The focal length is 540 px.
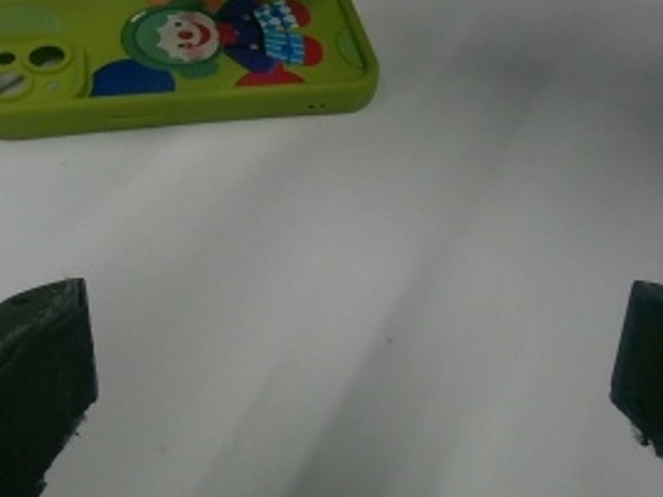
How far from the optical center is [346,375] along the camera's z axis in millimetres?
159

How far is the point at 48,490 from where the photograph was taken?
129 millimetres

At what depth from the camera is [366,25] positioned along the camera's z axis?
0.246m

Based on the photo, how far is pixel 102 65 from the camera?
0.636 feet

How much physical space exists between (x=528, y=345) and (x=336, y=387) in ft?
0.216

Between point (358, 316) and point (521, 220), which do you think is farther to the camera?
point (521, 220)

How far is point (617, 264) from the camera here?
19.9 centimetres

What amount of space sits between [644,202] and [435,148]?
86 millimetres

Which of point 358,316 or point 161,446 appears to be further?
point 358,316

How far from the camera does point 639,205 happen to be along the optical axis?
217 mm

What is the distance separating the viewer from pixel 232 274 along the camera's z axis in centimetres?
17.0

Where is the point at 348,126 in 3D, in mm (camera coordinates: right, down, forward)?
(6, -48, 212)

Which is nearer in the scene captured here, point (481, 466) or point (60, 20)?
point (481, 466)

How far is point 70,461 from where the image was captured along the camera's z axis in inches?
5.26

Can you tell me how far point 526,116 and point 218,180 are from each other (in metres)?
0.134

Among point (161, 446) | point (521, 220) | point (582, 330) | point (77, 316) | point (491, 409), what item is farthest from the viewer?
point (521, 220)

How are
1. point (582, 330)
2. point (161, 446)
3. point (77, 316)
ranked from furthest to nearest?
point (582, 330)
point (161, 446)
point (77, 316)

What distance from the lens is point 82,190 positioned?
0.580 feet

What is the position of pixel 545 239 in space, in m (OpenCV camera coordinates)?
(0.078, -0.003, 0.199)

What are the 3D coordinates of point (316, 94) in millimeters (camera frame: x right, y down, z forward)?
(-6, -58, 204)

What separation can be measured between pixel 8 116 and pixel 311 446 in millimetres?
146

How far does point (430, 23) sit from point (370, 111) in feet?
0.226

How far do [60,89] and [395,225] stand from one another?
0.127 m
